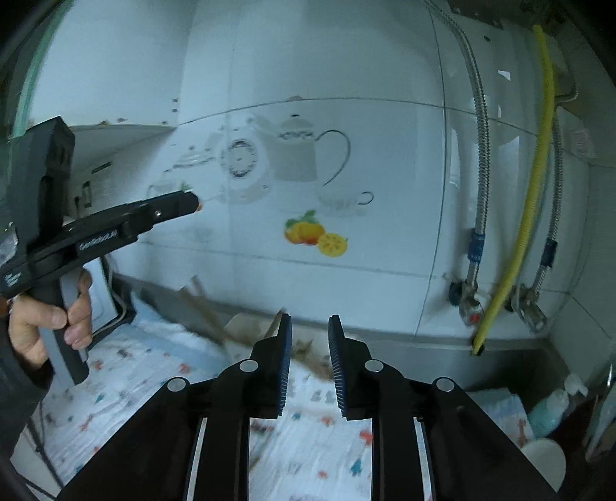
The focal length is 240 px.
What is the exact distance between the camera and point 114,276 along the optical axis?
0.559 meters

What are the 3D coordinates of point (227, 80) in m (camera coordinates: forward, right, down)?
(0.297, -0.134, -0.306)

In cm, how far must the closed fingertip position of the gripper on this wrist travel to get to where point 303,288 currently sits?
26.3

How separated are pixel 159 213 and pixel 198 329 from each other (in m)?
0.411

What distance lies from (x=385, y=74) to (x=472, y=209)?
226 mm

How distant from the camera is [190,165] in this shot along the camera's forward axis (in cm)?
37.1

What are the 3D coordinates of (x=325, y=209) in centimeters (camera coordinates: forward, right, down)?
(33.7, 2.6, -7.5)

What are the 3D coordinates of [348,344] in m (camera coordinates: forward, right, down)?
(0.097, 0.018, 0.036)

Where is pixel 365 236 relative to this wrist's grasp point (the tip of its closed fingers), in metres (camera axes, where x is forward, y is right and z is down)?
(0.204, 0.083, -0.073)

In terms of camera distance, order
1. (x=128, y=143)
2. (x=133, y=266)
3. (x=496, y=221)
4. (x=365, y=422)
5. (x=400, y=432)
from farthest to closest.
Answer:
(x=133, y=266)
(x=128, y=143)
(x=365, y=422)
(x=496, y=221)
(x=400, y=432)

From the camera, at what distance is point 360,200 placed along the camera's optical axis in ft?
1.042

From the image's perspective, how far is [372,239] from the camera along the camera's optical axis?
0.332 meters

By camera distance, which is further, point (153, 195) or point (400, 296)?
point (153, 195)

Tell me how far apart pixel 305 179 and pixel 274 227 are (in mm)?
91

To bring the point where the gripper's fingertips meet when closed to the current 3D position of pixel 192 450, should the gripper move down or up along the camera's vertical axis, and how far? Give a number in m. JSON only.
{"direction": "down", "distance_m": 0.024}

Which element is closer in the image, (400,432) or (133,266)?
(400,432)

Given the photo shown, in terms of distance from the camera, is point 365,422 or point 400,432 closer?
point 400,432

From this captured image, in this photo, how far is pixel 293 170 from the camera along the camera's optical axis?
1.077ft

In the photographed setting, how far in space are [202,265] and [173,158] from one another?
22.3 centimetres

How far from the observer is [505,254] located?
0.270 metres

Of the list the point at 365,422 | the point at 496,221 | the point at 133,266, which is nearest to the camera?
the point at 496,221

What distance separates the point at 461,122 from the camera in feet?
0.763

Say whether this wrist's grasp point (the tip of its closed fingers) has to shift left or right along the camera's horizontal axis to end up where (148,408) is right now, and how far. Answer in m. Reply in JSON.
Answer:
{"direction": "left", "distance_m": 0.052}

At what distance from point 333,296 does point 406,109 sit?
0.308 m

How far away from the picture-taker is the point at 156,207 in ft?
0.474

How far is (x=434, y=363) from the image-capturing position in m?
0.344

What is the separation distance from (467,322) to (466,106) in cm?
29.9
